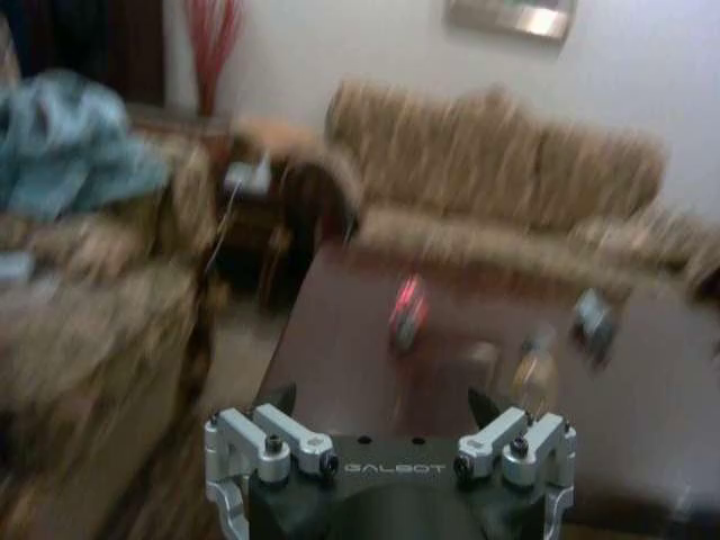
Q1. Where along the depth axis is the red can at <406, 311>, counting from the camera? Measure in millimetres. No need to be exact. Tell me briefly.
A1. The camera is 781 millimeters from the red can at <406, 311>.

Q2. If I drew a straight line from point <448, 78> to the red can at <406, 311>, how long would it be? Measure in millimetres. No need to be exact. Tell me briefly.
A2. About 1956 millimeters.

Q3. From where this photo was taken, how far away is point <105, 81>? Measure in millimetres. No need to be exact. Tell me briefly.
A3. I'd estimate 2050 millimeters.

